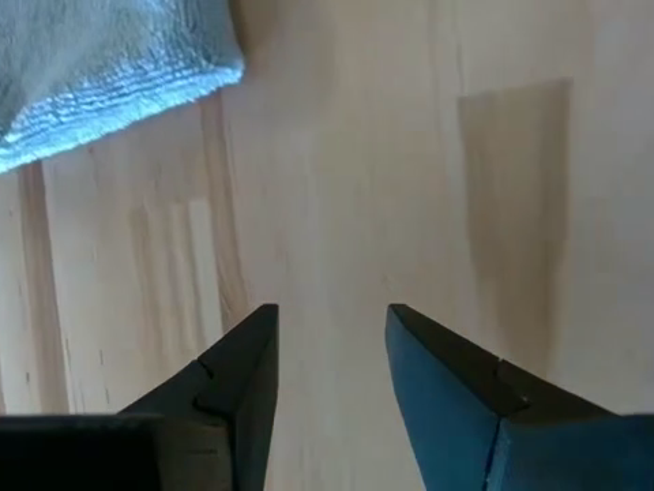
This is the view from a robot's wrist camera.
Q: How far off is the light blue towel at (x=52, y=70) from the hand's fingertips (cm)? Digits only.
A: 15.0
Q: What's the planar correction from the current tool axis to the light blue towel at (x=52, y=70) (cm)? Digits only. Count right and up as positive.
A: (-10.6, 6.3)
